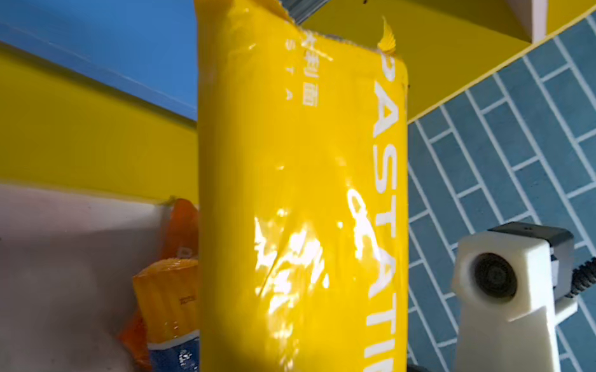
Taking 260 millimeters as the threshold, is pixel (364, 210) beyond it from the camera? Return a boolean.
False
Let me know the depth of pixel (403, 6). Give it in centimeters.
56.3
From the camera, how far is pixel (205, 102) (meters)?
0.095
